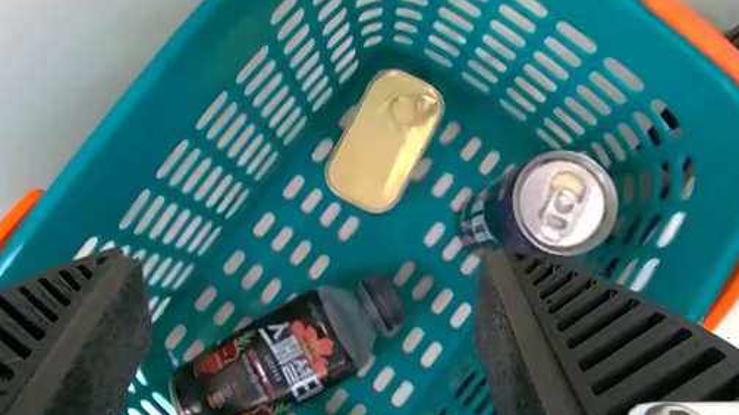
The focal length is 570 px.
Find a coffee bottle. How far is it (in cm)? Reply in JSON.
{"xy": [269, 370], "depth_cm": 36.9}
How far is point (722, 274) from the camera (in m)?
0.242
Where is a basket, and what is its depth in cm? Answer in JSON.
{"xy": [75, 185], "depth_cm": 24.6}
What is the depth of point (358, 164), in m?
0.402
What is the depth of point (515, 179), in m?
0.298
